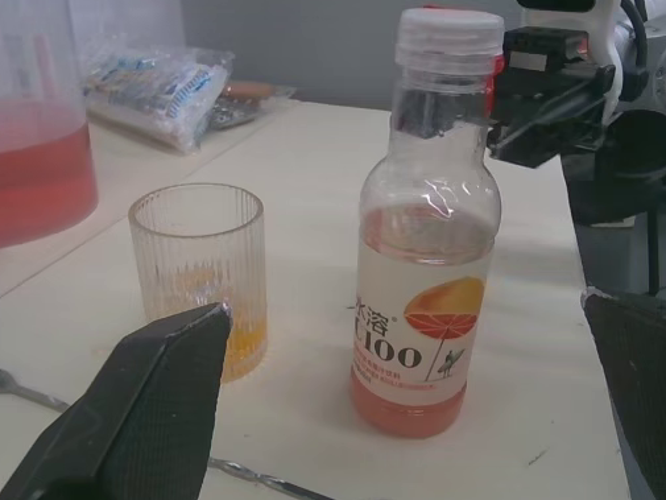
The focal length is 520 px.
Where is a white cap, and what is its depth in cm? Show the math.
Location: (441, 40)
Endpoints: (398, 37), (502, 46)
Size in pixels = √((502 - 398)² + (46 - 37)²) = 104 px
Real size ≈ 3.9 cm
Depth = focal length · real size / size in pixels = 520 · 3.9 / 104 = 19.5 cm
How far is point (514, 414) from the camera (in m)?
0.28
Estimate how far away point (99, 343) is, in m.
0.31
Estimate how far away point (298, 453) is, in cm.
24.9
